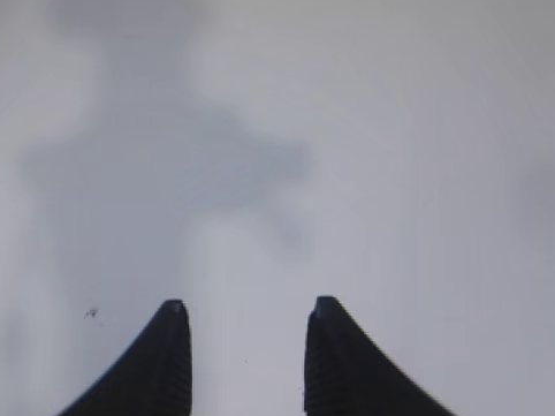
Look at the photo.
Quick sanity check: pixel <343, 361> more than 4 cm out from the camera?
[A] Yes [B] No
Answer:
A
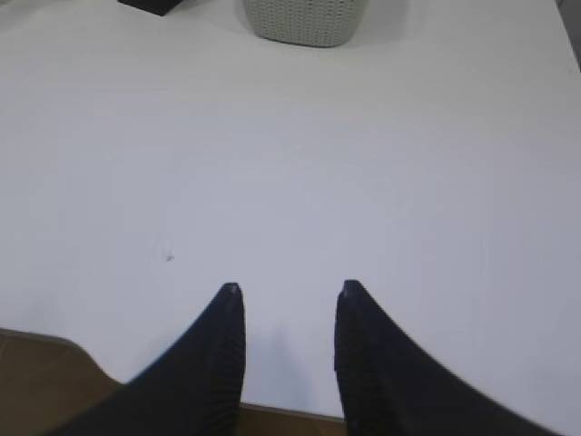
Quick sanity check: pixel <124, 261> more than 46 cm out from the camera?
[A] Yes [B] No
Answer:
B
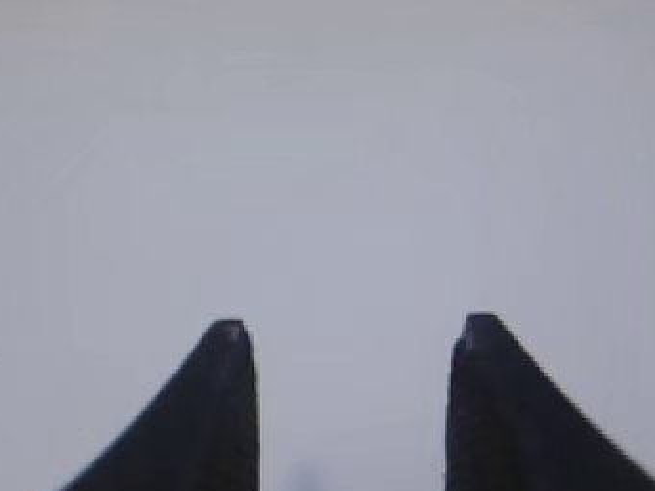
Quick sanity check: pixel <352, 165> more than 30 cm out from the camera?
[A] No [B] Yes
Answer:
B
